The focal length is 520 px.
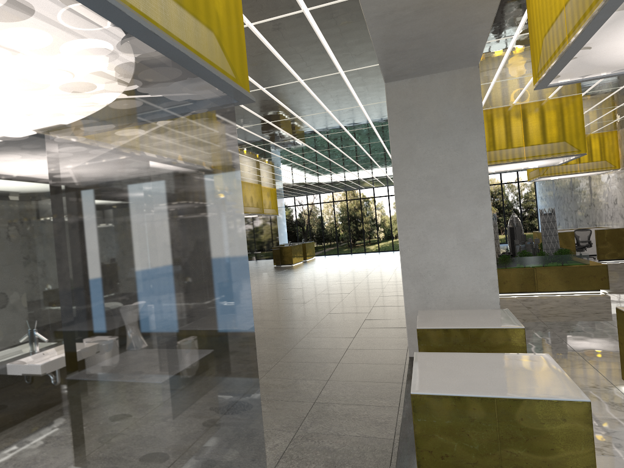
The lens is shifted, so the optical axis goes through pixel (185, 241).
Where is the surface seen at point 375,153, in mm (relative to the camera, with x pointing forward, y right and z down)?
(24166, 8846, -4120)

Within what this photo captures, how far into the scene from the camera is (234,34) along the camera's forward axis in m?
4.47

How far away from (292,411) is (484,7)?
20.1 feet

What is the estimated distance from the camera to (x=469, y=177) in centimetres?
961

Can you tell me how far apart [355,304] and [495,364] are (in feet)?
40.9

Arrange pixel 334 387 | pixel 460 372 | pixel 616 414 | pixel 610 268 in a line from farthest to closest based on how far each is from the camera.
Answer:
pixel 610 268 > pixel 334 387 > pixel 616 414 > pixel 460 372

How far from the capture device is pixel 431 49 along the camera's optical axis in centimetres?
836

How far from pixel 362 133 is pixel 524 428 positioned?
15.7 m

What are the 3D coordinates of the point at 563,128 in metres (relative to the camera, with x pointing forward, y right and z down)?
(15.42, 11.23, -3.37)

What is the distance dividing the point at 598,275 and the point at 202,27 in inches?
672

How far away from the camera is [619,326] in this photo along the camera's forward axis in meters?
7.45

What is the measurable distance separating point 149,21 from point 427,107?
8.43m

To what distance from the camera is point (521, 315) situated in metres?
13.2

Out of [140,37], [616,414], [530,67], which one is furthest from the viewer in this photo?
[530,67]

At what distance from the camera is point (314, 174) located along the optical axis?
31.3 metres

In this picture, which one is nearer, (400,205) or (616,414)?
(616,414)

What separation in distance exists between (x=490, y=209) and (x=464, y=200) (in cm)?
47

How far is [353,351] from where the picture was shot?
10.9m

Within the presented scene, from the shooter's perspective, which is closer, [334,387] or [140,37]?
[140,37]

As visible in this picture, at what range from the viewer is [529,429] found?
4.19 metres

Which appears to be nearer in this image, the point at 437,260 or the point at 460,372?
the point at 460,372

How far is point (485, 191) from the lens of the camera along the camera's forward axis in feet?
31.2

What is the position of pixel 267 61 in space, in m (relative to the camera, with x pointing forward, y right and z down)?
(9.91, 1.58, -3.43)
